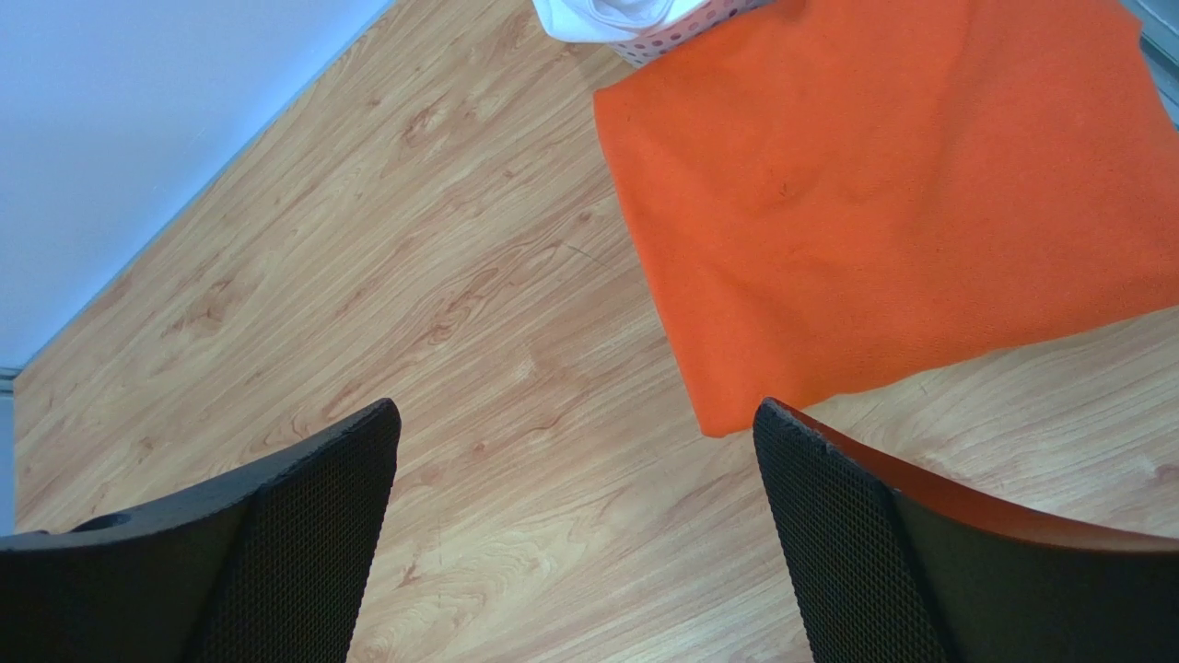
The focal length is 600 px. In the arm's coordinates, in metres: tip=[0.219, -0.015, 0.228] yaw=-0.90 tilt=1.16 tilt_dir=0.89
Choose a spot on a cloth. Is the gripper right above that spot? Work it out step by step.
Cloth: at (894, 162)
Going straight down, the gripper lands at: (762, 436)
Gap right in the picture ≈ 0.083 m
Gap up in the picture ≈ 0.114 m
Picture right, in the arm's axes = (cos(yaw), sin(yaw)) = (cos(-0.90), sin(-0.90)) = (0.622, -0.783)
Picture up, in the arm's axes = (-sin(yaw), cos(yaw)) = (0.783, 0.622)
Move = gap right · picture right + gap up · picture up = 0.083 · (0.622, -0.783) + 0.114 · (0.783, 0.622) = (0.141, 0.006) m
Target = tip + move = (0.219, -0.015) + (0.141, 0.006) = (0.360, -0.009) m
Distance to move = √(0.141² + 0.006²) = 0.141 m
Lined up (within 0.02 m)? 0.141 ≥ 0.02, so no
